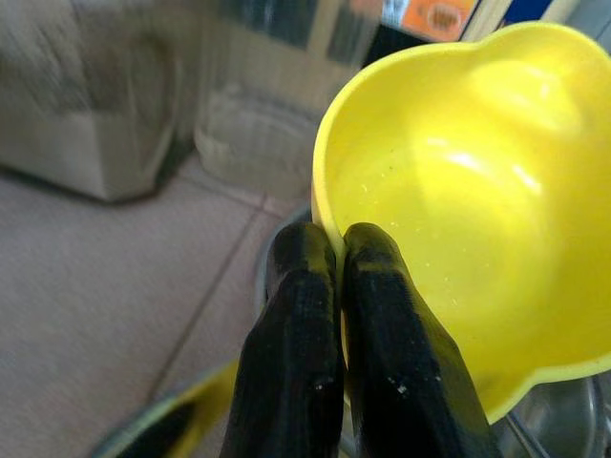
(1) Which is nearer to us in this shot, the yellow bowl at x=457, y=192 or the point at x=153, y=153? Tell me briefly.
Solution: I'd say the yellow bowl at x=457, y=192.
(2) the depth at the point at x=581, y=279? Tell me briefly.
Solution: 13.5cm, roughly.
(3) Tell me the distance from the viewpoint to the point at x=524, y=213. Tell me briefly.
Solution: It's roughly 15.4cm from the lens.
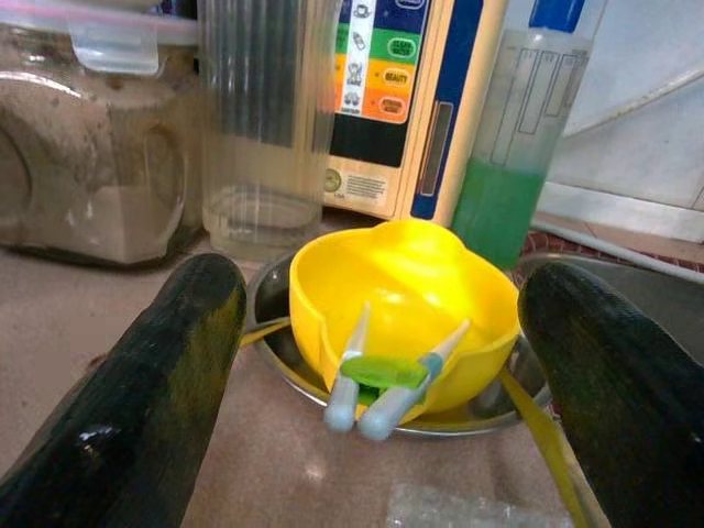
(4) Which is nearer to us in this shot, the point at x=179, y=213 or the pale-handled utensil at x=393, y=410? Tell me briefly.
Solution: I'd say the pale-handled utensil at x=393, y=410.
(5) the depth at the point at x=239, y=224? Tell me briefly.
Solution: 30.7cm, roughly.
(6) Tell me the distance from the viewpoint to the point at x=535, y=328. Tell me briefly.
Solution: It's roughly 9.6cm from the lens.
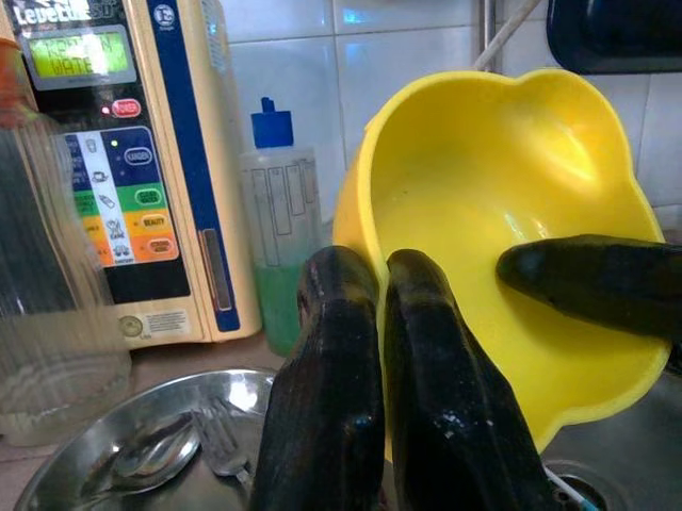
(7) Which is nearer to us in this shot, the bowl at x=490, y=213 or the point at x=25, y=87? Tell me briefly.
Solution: I'd say the bowl at x=490, y=213.
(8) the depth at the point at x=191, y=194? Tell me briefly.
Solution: 31.5cm, roughly.
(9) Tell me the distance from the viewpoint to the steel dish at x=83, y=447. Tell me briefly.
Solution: It's roughly 24.4cm from the lens.
